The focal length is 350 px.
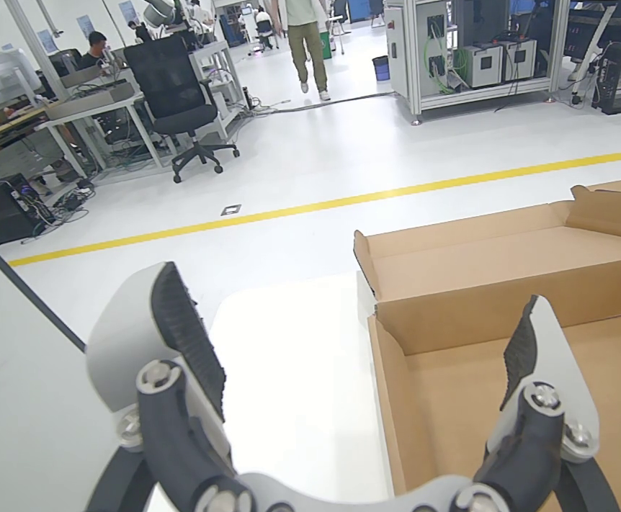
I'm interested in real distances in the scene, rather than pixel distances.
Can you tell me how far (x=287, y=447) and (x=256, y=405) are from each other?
61 mm

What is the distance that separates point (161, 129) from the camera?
2909 millimetres

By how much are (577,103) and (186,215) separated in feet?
10.402

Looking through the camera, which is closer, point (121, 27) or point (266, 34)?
point (121, 27)

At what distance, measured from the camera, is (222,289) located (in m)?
1.731

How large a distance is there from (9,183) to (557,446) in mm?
3696

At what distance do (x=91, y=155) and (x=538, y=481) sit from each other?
4.575m

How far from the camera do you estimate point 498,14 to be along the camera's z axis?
2.801 m

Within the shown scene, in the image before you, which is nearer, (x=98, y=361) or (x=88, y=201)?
(x=98, y=361)

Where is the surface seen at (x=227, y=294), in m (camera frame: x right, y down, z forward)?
(-0.395, 0.184, 1.692)

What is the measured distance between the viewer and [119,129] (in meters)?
3.817

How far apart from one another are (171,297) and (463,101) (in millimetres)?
3256

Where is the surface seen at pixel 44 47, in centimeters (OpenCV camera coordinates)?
(-261.4, -204.8, 359.7)

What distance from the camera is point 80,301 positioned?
1981mm

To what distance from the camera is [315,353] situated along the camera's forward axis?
40.0cm

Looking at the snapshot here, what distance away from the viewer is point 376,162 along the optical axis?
98.03 inches

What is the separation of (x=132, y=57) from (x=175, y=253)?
1811mm

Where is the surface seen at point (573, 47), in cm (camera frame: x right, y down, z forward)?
(212.9, -171.9, 259.0)

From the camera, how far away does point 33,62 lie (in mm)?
3674

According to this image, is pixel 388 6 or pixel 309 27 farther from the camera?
pixel 309 27

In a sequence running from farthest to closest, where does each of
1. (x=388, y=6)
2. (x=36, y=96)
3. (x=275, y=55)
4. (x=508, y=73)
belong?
(x=275, y=55) > (x=36, y=96) > (x=388, y=6) > (x=508, y=73)

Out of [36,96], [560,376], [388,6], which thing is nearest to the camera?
[560,376]

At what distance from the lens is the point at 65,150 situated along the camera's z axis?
3524mm
